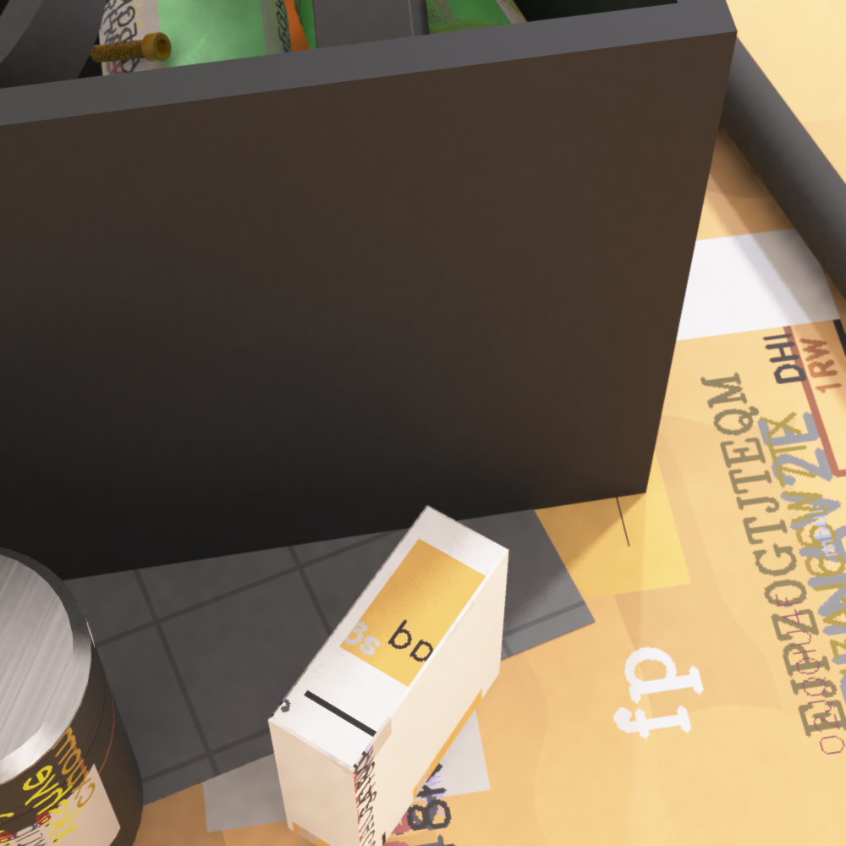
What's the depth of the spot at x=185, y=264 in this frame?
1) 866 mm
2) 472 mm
2
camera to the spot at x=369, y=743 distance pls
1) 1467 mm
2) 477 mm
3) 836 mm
2
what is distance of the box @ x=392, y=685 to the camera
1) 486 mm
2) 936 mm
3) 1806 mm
1
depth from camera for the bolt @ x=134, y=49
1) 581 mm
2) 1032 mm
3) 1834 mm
1
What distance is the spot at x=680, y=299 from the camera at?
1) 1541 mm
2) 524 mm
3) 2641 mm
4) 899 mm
2
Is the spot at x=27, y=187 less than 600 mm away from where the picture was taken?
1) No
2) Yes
2
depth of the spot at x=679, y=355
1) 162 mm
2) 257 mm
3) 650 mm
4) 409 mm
3
